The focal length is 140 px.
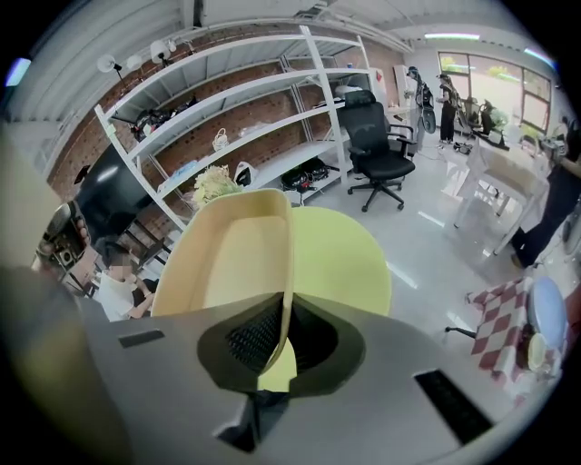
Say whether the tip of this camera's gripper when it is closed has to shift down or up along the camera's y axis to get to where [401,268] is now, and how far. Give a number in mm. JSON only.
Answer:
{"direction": "down", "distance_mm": 278}

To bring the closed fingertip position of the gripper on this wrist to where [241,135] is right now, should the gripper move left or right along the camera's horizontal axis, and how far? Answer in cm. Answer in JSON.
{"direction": "left", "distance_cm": 47.1}

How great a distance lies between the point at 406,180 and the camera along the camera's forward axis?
1.509m

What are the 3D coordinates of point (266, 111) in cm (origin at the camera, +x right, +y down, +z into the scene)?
(-28.9, -159.0, 151.6)

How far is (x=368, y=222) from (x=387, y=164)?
0.614m

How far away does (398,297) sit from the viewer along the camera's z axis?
2.651 ft

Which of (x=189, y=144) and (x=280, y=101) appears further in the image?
(x=280, y=101)

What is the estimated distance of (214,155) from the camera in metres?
1.014

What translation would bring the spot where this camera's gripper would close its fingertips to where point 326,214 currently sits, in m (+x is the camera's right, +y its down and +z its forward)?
(0.151, -0.105, 0.394)

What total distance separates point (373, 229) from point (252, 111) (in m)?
2.038

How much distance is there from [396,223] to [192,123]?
2446 mm

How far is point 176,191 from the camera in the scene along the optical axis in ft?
4.732

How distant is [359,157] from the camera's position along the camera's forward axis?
1.311 m

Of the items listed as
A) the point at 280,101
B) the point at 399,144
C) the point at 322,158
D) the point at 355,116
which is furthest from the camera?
the point at 322,158

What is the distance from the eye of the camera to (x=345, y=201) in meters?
1.640

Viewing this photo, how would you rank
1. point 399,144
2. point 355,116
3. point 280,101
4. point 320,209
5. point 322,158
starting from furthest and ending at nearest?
point 322,158, point 280,101, point 399,144, point 355,116, point 320,209

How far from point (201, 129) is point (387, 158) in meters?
2.136

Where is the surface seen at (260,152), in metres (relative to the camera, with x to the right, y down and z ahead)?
(-0.382, -1.091, 1.795)

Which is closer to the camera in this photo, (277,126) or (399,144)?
(277,126)

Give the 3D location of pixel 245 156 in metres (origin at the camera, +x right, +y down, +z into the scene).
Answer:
(-0.582, -0.992, 1.725)

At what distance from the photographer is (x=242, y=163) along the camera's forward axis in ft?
4.287

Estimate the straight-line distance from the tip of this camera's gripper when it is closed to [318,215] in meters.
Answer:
0.438

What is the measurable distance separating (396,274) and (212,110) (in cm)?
233.4

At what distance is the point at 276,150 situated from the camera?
1883mm

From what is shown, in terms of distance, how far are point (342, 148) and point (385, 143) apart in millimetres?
559

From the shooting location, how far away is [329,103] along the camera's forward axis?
1.199 m

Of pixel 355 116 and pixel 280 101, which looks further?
pixel 280 101
